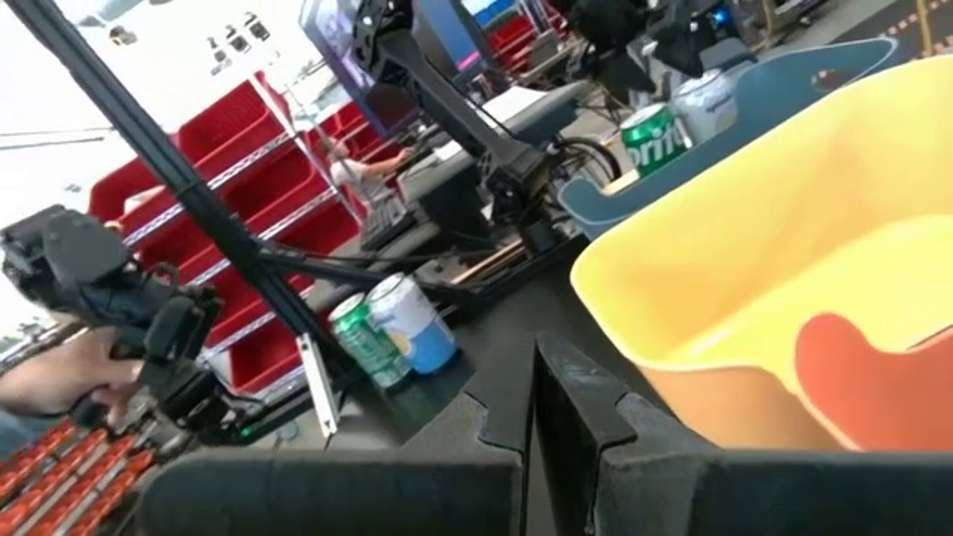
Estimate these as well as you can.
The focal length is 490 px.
[request] How far does the hand have to reach forward to get level with the orange plastic bin at (801, 233)? Reply in plain English.
[reply] Only counting the approach direction, the orange plastic bin at (801, 233) is forward of the fingertip plane by 261 mm.
[request] Relative to the TCP, is the orange plastic bin at (801, 233) off to the right? (yes/no)
[reply] Yes
